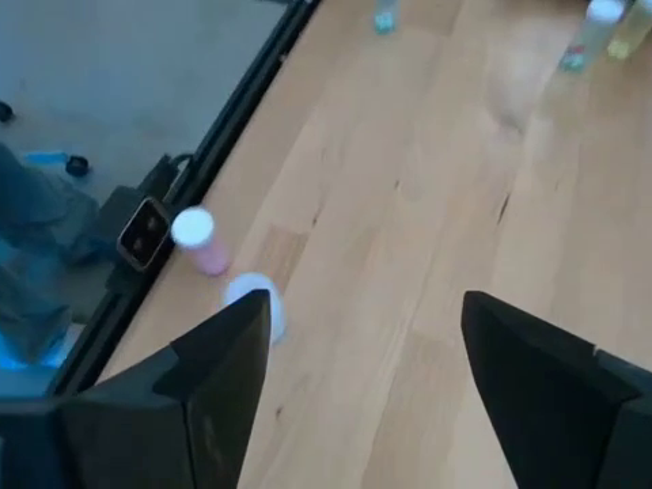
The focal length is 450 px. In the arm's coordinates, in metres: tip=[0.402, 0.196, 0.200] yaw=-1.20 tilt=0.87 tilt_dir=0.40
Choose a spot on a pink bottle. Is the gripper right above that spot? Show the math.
Pink bottle: pixel (193, 230)
Spot straight below the gripper: (351, 427)
Offset right in the picture: about -0.099 m
Offset up in the picture: about 0.108 m
Picture right, in the arm's axes = (cos(yaw), sin(yaw)) = (cos(-1.20), sin(-1.20)) = (0.362, -0.932)
Picture up, in the arm's axes = (-sin(yaw), cos(yaw)) = (0.932, 0.362)
Move = offset right * picture right + offset up * picture up = -0.099 * (0.362, -0.932) + 0.108 * (0.932, 0.362) = (0.065, 0.131) m
Target = tip + move = (0.402, 0.196) + (0.065, 0.131) = (0.467, 0.327) m
Distance to move = sqrt(0.065^2 + 0.131^2) = 0.146 m
Lined up (within 0.02 m)? 0.146 >= 0.02, so no
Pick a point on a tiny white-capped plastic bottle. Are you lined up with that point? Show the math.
Tiny white-capped plastic bottle: pixel (594, 34)
Spot straight below the gripper: (351, 427)
Offset right in the picture: about 0.223 m
Offset up in the picture: about 0.321 m
Picture right, in the arm's axes = (cos(yaw), sin(yaw)) = (cos(-1.20), sin(-1.20)) = (0.362, -0.932)
Picture up, in the arm's axes = (-sin(yaw), cos(yaw)) = (0.932, 0.362)
Move = offset right * picture right + offset up * picture up = 0.223 * (0.362, -0.932) + 0.321 * (0.932, 0.362) = (0.380, -0.092) m
Target = tip + move = (0.402, 0.196) + (0.380, -0.092) = (0.782, 0.104) m
Distance to move = sqrt(0.380^2 + (-0.092)^2) = 0.391 m
Lined up (within 0.02 m)? 0.391 >= 0.02, so no
